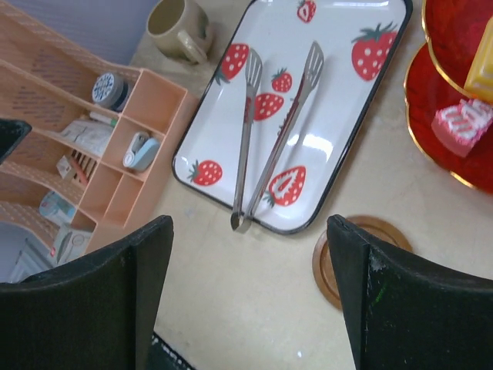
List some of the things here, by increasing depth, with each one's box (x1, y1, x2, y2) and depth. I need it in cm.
- pink toy cake: [431, 99, 493, 157], 29.0 cm
- brown wooden coaster: [312, 216, 412, 310], 34.8 cm
- white strawberry tray: [173, 0, 412, 234], 40.8 cm
- metal tongs: [230, 42, 324, 232], 42.1 cm
- beige mug: [147, 0, 213, 63], 47.6 cm
- metal tongs: [230, 48, 263, 230], 48.3 cm
- small round jar: [92, 72, 132, 113], 53.6 cm
- pink storage organizer: [0, 1, 197, 253], 59.6 cm

